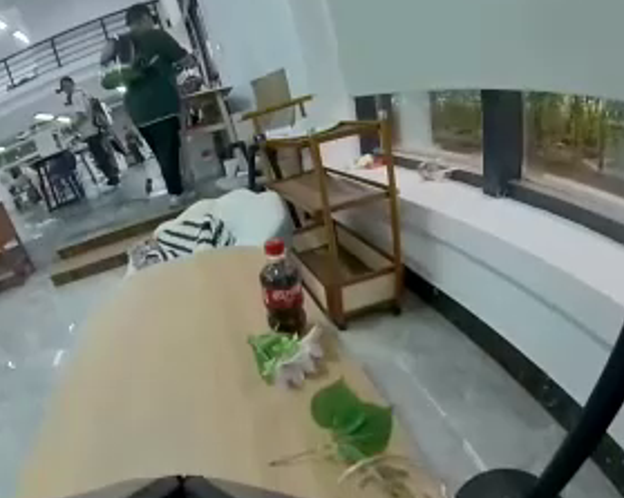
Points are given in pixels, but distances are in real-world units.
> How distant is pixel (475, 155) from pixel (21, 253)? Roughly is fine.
10 feet
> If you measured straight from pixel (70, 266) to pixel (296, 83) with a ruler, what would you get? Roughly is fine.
6 feet
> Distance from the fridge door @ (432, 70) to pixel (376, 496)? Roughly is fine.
Fridge door not found
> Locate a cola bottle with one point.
(280, 293)
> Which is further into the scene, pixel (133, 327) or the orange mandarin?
No orange mandarin in this image
